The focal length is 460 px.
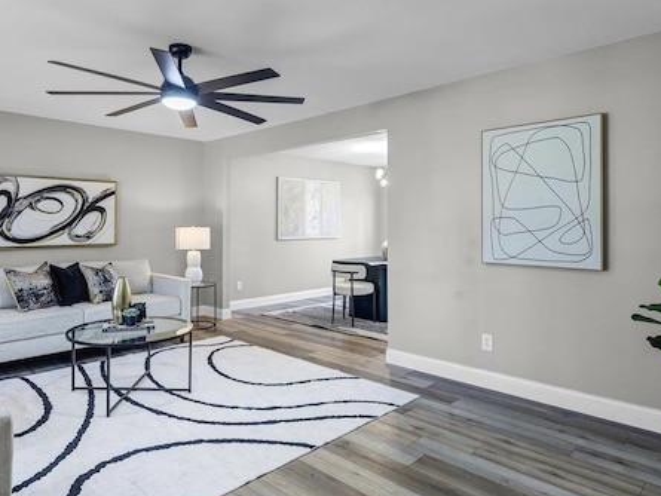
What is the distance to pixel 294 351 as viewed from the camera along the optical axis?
4.68 metres

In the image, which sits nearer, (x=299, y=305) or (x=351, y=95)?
(x=351, y=95)

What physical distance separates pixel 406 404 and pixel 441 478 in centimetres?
99

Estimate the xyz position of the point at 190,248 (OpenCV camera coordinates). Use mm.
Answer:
(-1736, 10, 5544)

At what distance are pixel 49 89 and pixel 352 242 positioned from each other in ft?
20.1

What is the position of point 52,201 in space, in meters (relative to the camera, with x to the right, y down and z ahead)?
(-3.05, -0.51, 4.74)

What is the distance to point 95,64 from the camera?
3.22 meters

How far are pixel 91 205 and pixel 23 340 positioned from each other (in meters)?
1.90

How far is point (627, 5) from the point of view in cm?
274

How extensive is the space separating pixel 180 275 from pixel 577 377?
185 inches

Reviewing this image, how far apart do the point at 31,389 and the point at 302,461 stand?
2.29 metres

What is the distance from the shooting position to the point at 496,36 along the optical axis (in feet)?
10.1

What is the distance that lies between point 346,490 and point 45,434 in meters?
1.83

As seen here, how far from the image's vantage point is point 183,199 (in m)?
6.16

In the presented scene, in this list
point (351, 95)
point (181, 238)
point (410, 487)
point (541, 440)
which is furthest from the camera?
point (181, 238)

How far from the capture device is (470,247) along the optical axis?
3878 millimetres

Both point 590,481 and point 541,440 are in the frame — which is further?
point 541,440

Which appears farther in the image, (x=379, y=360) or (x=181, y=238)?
(x=181, y=238)

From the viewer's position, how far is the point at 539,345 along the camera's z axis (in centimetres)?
355

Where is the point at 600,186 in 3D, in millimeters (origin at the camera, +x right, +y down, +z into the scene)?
(1731, -397, 3256)

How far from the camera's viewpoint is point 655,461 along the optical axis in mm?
2723

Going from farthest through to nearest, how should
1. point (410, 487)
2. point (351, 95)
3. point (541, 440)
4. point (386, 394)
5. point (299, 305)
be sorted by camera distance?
point (299, 305), point (351, 95), point (386, 394), point (541, 440), point (410, 487)

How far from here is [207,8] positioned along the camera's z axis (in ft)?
8.21
